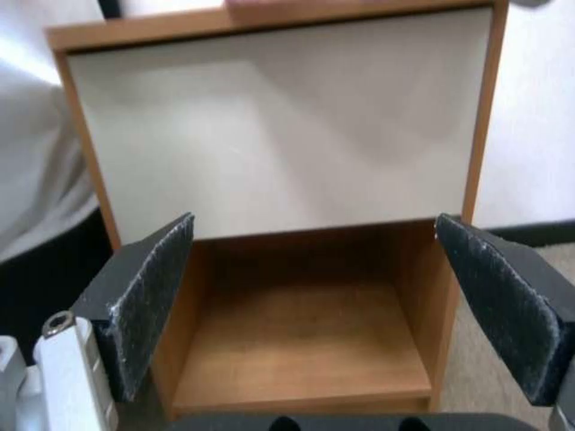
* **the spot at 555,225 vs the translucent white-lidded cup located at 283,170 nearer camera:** not in the image
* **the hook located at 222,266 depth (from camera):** not visible
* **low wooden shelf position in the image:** 300,340
